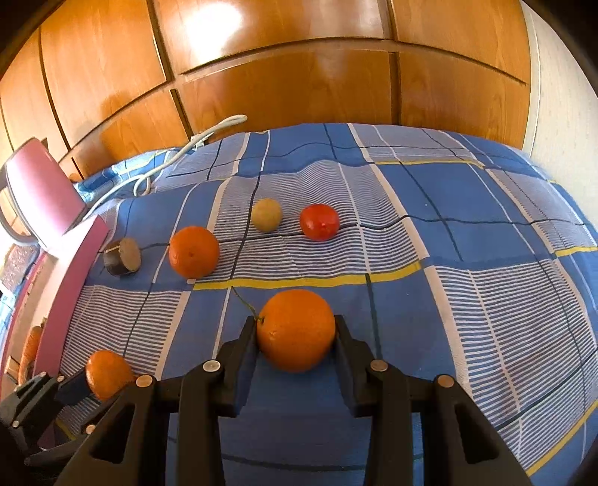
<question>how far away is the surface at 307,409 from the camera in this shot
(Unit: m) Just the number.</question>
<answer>0.093</answer>
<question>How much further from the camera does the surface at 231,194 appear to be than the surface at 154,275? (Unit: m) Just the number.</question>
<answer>0.050</answer>
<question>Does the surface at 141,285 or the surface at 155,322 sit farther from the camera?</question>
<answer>surface at 141,285</answer>
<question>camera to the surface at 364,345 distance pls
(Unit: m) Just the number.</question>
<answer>0.091</answer>
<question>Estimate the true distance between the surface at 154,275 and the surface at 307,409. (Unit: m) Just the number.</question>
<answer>0.162</answer>
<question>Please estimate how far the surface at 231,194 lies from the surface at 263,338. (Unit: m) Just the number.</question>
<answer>0.170</answer>
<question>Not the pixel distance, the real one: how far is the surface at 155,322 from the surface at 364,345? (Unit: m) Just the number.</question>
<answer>0.141</answer>
